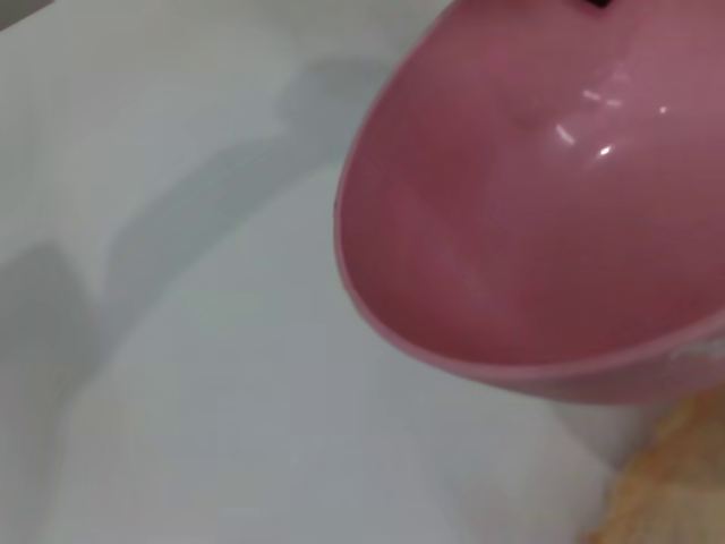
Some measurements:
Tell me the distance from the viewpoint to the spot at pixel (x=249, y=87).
44.6 centimeters.
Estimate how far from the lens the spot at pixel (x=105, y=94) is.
It's 48.5 centimeters away.
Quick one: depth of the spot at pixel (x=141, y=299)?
Somewhere near 37.1 centimeters.
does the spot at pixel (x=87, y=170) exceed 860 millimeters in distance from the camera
No.
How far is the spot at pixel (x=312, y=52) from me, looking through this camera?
The spot at pixel (x=312, y=52) sits about 45.0 centimeters away.
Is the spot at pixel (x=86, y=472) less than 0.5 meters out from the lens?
Yes.
